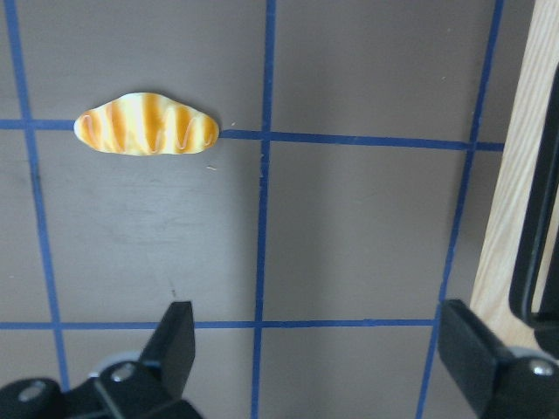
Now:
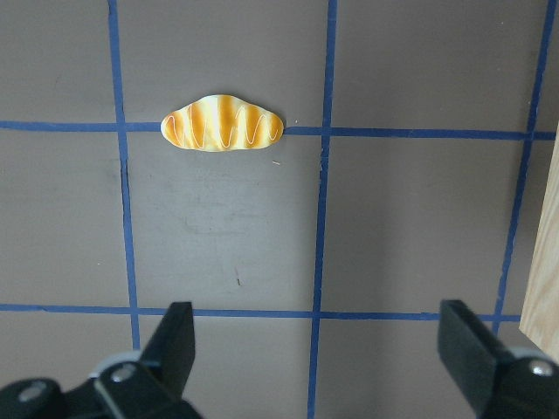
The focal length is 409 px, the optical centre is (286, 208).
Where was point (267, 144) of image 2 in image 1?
[201, 149]
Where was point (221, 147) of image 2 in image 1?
[147, 152]
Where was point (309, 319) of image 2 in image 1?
[251, 329]
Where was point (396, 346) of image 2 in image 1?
[338, 352]
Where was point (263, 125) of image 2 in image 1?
[195, 128]
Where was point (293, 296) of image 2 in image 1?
[234, 306]
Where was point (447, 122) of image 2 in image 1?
[393, 129]
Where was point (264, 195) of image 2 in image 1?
[198, 202]
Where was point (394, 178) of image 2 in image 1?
[337, 185]
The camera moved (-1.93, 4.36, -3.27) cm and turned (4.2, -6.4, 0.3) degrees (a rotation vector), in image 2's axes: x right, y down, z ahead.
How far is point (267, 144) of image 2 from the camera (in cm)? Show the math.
Match in image 1: (201, 149)
Lens distortion: small
With the camera's turn undone = (201, 149) rotated by (-4.2, 6.4, -0.3) degrees = (248, 180)
Shift in y = 180 − 144 = 36 px
Pixels from centre = 180 − 208 = -28 px
Depth = (focal length × move down − pixels from centre × move ahead) ÷ shift = (409 × 4.36 − (-28) × (-3.27)) ÷ 36 = (1783.24 − 91.56) ÷ 36 = 1691.68 ÷ 36 = 47.0 cm
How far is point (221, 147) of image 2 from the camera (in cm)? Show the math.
Match in image 1: (147, 152)
Lens distortion: small
With the camera's turn undone = (147, 152) rotated by (-4.2, 6.4, -0.3) degrees = (197, 184)
Shift in y = 184 − 147 = 37 px
Pixels from centre = 184 − 208 = -24 px
Depth = (focal length × move down − pixels from centre × move ahead) ÷ shift = (409 × 4.36 − (-24) × (-3.27)) ÷ 37 = (1783.24 − 78.48) ÷ 37 = 1704.76 ÷ 37 = 46.1 cm
